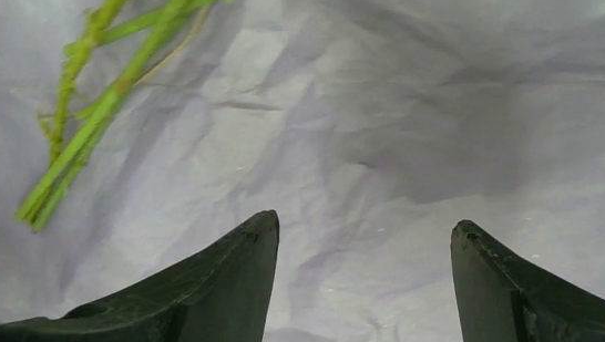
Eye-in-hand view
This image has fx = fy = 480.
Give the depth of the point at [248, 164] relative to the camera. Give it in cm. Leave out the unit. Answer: 21.0
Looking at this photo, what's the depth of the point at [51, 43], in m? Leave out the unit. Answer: 0.234
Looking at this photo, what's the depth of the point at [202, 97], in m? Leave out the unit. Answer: 0.208
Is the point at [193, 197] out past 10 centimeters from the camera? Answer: yes
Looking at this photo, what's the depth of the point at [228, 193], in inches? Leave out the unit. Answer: 8.7
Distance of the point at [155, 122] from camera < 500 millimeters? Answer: yes
